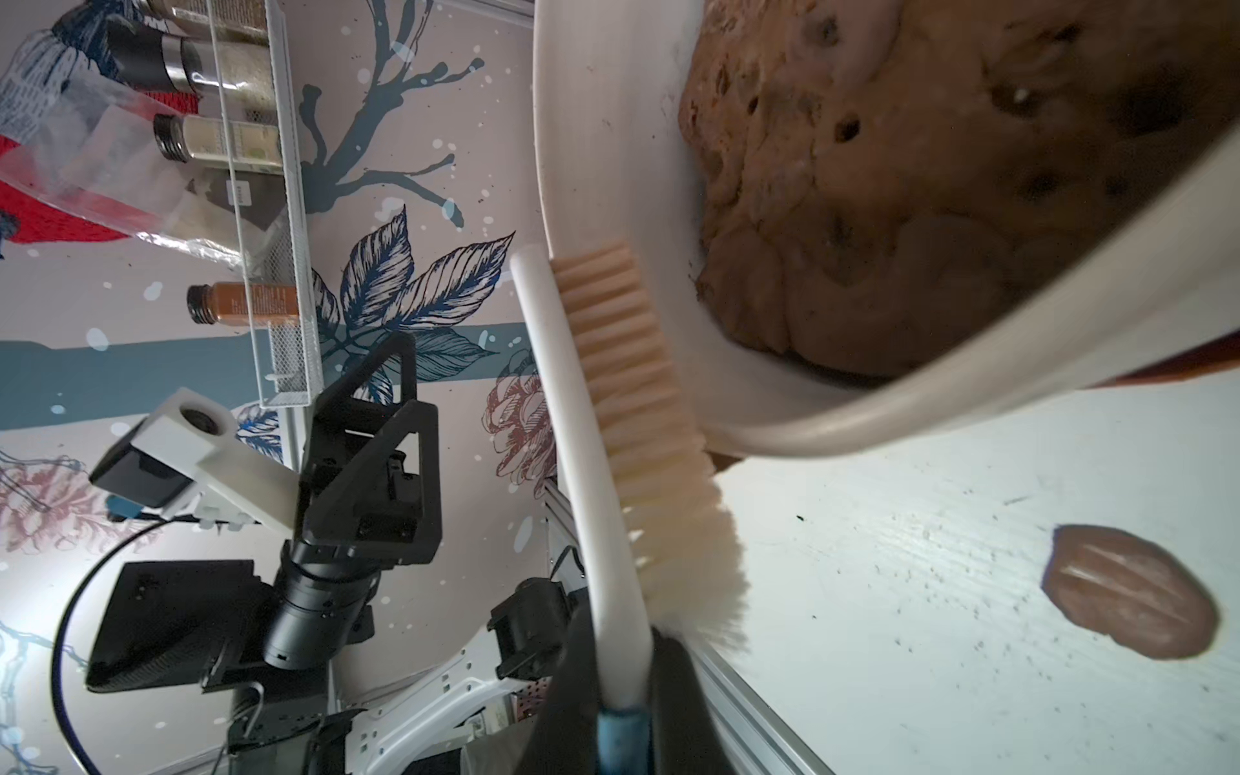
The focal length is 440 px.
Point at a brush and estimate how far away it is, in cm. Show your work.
Position in the image: (682, 588)
Opposite edges: (565, 487), (708, 457)
Size in the image = √((708 - 565)² + (487 - 457)²) = 146 px
Real size ≈ 3.1 cm
Distance from the camera = focal length × real size / size in the image = 440 × 3.1 / 146 = 9.3 cm
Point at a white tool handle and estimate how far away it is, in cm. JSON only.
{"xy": [622, 625], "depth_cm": 7.5}
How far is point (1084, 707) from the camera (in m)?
0.176
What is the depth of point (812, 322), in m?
0.144
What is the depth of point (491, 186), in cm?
69.9
